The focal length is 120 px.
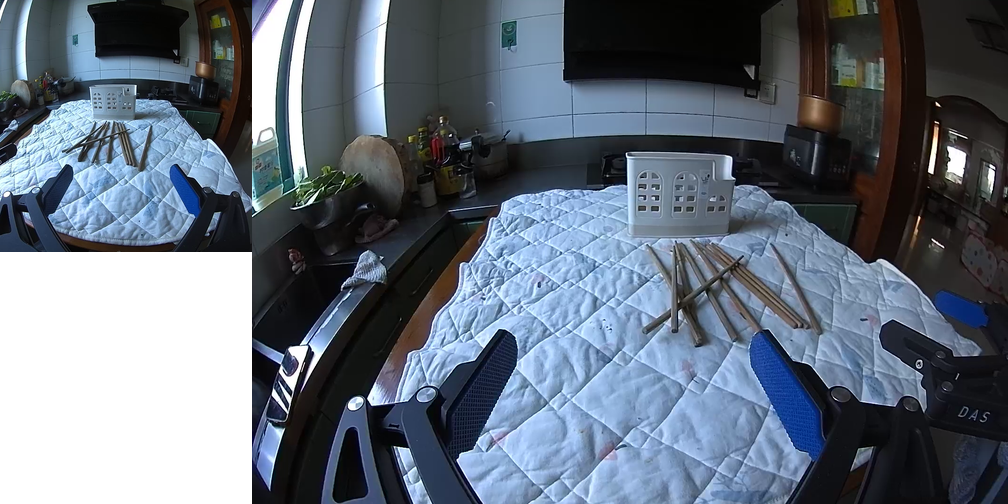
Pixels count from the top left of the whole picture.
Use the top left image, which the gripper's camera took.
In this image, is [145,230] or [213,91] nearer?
[145,230]

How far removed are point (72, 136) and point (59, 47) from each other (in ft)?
4.378

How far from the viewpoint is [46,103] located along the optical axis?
0.924 meters

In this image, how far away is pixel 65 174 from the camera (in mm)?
85

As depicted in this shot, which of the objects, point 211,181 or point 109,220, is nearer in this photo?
point 109,220

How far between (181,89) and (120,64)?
0.756 metres

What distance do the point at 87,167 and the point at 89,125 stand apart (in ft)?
0.751

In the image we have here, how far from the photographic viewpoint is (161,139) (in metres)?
0.379

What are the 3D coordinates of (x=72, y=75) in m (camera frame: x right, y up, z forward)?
(-0.625, 0.605, 1.225)

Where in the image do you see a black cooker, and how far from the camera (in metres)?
(203, 90), 0.844 metres

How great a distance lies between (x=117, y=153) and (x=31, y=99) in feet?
3.068

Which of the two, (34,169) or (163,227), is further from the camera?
(34,169)

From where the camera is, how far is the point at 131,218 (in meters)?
0.159

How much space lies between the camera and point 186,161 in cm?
28.5

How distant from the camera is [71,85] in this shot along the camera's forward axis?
3.725 ft

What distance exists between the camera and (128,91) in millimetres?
514

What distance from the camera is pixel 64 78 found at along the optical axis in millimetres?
1076

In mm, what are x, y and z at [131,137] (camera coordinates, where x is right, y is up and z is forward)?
(18, -39, 393)

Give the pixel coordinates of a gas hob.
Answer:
(163, 93)
